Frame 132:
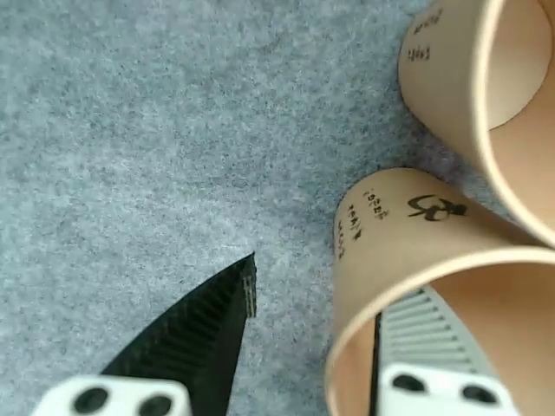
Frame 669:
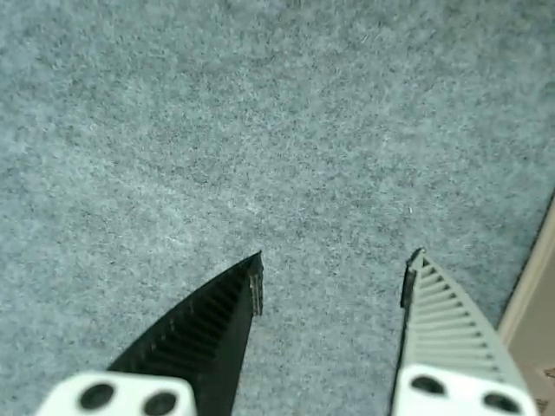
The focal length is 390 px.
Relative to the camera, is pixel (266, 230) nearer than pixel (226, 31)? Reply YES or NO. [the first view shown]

NO

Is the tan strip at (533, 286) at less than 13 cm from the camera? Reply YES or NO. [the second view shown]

NO

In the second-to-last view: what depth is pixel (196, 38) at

Its depth is about 14.4 cm.

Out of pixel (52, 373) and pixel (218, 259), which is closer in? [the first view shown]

The closer one is pixel (218, 259).

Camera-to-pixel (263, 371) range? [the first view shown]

Maybe 20.4 cm.

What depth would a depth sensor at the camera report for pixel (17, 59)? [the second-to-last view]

15.0 cm or so.

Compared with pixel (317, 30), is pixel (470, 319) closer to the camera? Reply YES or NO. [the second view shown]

YES

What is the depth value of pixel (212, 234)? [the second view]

That's 17.4 cm.

